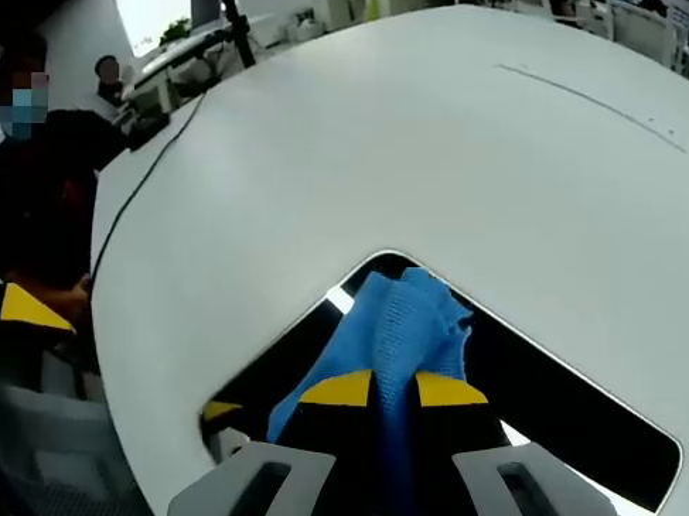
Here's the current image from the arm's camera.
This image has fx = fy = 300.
**Question:** Relative to the camera, is the surface at column 183, row 321 nearer than the blue cloth at pixel column 396, row 325?
A: Yes
B: No
**Answer:** B

**Question:** Say the depth of the white bench at pixel column 474, row 135.
A: 0.108 m
B: 0.052 m
C: 0.227 m
**Answer:** C

**Question:** Who is nearer to the camera, the surface at column 207, row 300 or the surface at column 398, row 461?
A: the surface at column 398, row 461
B: the surface at column 207, row 300
**Answer:** A

**Question:** Depth reading at the surface at column 269, row 250?
A: 0.200 m
B: 0.904 m
C: 0.425 m
**Answer:** A

**Question:** Please identify which of the surface at column 290, row 85 and the surface at column 338, row 47 is nearest the camera.
A: the surface at column 338, row 47
B: the surface at column 290, row 85
**Answer:** B

**Question:** Distance of the surface at column 433, row 403 from the lens?
A: 0.081 m
B: 0.054 m
**Answer:** A

**Question:** Find the distance between the blue cloth at pixel column 396, row 325 and the white bench at pixel column 474, row 135.
A: 0.116 m
B: 0.197 m
**Answer:** B

